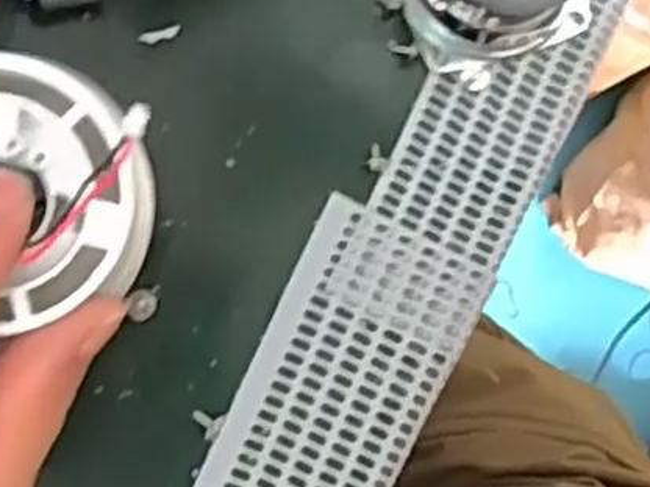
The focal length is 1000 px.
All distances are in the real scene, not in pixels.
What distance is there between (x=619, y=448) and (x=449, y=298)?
0.779 feet

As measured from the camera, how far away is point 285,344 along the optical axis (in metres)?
0.289

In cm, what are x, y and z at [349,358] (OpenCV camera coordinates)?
(0.8, 3.4, 29.1)

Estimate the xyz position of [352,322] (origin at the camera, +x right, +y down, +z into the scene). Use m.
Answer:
(0.008, 0.023, 0.292)

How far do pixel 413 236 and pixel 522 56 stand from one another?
0.065 m

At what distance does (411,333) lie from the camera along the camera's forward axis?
0.960 feet

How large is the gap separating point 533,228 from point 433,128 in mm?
783

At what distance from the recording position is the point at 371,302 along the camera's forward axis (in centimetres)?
29.3

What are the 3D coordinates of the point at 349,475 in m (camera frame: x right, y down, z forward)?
(0.007, 0.067, 0.289)

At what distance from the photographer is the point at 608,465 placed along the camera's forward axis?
1.544 ft

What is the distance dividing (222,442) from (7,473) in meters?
0.091

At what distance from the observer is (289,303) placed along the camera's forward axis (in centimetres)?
28.9

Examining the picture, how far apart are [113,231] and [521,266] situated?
0.898m

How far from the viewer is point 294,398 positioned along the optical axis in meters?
0.288

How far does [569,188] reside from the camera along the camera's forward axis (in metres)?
1.035

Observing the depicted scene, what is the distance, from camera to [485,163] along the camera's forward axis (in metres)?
0.301

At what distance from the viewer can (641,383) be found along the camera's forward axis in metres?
1.079

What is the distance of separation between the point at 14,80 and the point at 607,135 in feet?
2.905
